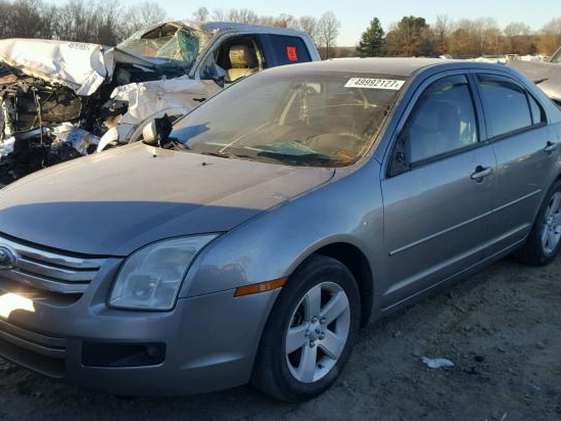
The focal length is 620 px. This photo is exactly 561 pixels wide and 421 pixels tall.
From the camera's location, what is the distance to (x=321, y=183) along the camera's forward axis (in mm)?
3147

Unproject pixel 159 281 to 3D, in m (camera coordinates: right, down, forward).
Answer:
(-0.50, 0.30, 2.57)

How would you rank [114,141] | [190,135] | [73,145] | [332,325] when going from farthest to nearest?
1. [73,145]
2. [114,141]
3. [190,135]
4. [332,325]

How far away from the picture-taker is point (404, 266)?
3537mm

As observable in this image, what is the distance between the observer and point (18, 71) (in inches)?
353

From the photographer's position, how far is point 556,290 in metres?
4.81

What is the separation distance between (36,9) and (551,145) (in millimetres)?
66061

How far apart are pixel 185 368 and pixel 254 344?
1.08ft

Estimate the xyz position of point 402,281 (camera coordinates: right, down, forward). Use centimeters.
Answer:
(70, 41, 358)

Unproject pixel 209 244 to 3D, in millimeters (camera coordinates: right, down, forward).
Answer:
(-301, 146, 2639)

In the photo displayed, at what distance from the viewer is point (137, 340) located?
2520mm

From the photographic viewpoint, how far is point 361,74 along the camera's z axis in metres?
4.03

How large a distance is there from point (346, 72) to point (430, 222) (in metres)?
1.16

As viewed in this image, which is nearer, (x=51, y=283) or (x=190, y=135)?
(x=51, y=283)

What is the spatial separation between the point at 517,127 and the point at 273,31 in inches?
197

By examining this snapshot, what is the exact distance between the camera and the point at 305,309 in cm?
302

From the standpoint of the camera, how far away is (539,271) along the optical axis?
5223 millimetres

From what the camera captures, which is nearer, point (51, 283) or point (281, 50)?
point (51, 283)

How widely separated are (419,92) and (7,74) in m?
7.84

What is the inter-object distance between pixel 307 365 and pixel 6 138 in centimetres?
623

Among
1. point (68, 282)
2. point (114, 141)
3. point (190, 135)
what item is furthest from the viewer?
point (114, 141)

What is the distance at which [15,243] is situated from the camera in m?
2.77
